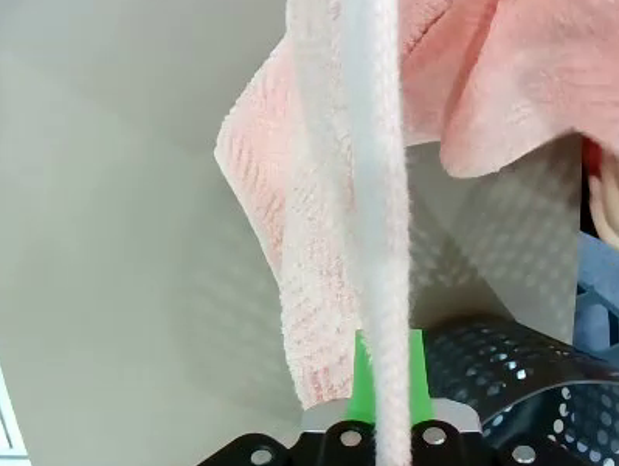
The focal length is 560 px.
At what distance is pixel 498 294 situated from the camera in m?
0.548

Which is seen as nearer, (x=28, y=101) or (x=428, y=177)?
(x=28, y=101)

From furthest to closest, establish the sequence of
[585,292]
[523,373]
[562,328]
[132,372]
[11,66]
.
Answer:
[585,292] → [562,328] → [132,372] → [11,66] → [523,373]

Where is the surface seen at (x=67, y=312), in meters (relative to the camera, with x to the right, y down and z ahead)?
(-0.225, 0.074, 0.487)

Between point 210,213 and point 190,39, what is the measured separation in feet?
0.496

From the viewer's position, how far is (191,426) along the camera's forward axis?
1.732 feet

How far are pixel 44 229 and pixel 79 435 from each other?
0.210 metres

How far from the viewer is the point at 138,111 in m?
0.460

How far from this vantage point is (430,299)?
53.7cm

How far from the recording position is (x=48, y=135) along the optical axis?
45.2cm

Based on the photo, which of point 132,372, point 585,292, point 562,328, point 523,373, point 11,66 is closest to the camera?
point 523,373

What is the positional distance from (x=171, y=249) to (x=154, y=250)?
1.6 centimetres

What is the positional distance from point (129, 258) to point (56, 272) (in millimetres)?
72

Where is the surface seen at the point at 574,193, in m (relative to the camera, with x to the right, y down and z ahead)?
(0.274, -0.041, 0.537)

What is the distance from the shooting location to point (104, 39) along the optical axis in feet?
1.453

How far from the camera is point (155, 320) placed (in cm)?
50.1

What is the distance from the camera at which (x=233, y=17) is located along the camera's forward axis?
456 mm

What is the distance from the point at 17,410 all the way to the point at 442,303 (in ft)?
1.452

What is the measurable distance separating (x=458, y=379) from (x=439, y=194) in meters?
0.181

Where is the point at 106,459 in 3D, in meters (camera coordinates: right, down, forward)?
(-0.212, 0.230, 0.522)

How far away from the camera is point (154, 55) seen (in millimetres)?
453

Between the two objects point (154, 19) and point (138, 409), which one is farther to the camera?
point (138, 409)
